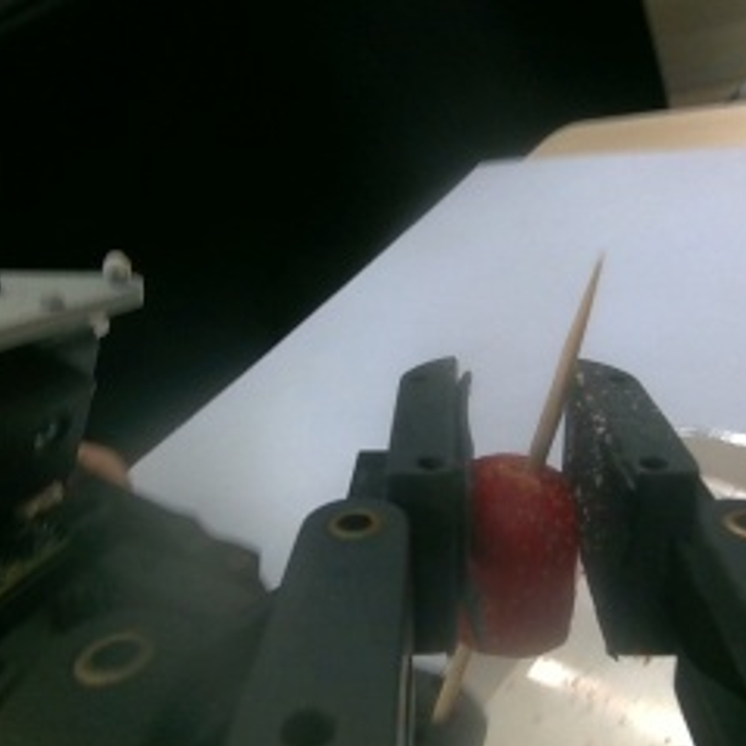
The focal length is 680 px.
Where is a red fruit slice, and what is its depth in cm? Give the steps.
Location: (519, 600)
Endpoints: (514, 653), (530, 470)
Apparent span = √((530 − 514)² + (653 − 470)²) = 184 px
Actual span ≈ 2.4 cm
Distance from the camera = focal length × actual span / apparent span = 680 × 2.4 / 184 = 8.9 cm
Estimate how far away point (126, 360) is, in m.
0.984
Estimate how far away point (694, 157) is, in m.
0.420
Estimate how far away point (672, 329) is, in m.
0.308
